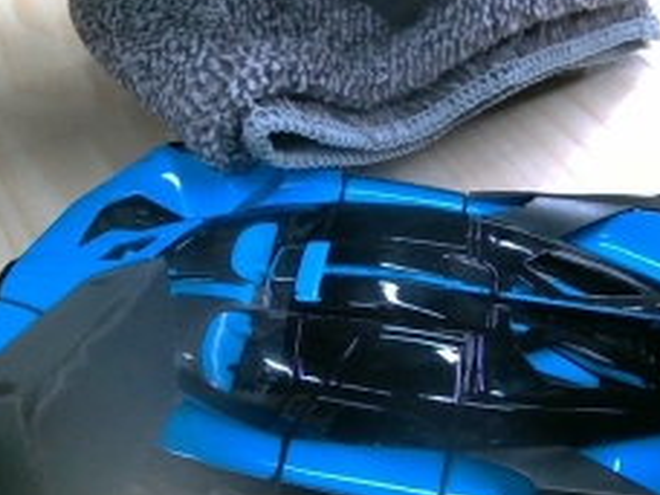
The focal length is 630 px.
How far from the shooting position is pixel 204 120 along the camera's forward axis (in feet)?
0.408

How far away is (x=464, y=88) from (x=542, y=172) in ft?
0.106

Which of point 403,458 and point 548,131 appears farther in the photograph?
point 548,131

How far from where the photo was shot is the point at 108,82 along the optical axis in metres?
0.184

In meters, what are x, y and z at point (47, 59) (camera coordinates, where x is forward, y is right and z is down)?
(0.190, -0.082, -0.055)

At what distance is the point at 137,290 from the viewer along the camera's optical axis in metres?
0.081

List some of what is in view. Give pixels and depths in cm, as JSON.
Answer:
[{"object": "car", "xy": [389, 473], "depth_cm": 9.2}, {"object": "cloth", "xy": [345, 39], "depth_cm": 13.0}]

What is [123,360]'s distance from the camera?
0.076 m

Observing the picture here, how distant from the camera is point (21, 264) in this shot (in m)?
0.116

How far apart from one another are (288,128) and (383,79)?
24mm

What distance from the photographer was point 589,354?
0.095 metres

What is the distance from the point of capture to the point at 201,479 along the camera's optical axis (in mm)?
98

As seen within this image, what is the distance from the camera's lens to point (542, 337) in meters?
0.097

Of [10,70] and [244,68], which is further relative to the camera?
[10,70]

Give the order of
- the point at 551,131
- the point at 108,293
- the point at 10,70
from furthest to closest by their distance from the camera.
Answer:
the point at 10,70, the point at 551,131, the point at 108,293

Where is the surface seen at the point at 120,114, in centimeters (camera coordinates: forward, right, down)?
(17.6, -5.6, -3.6)

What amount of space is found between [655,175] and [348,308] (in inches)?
4.06

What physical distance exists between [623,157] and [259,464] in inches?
4.88
